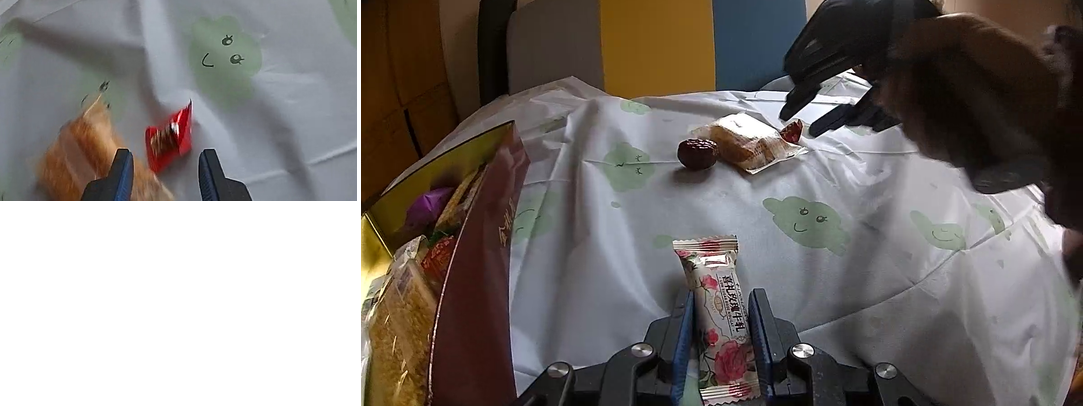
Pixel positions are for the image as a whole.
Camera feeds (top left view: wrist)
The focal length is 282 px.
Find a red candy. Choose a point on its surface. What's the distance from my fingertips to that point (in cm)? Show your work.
Where the fingertips would meet: pixel (167, 158), depth ≈ 12.9 cm
Red candy: pixel (170, 136), depth ≈ 13.3 cm
Ahead = object depth − fingertip depth = 13.3 − 12.9 = 0.4 cm
Right of the fingertips ≈ 0.2 cm
Down from the fingertips ≈ -1.0 cm
Distance = √(ahead² + right² + down²) = √(0.4² + 0.2² + (-1.0)²) = 1.1 cm
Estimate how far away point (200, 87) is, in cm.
14.8
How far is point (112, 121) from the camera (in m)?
0.16
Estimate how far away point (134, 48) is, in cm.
17.5
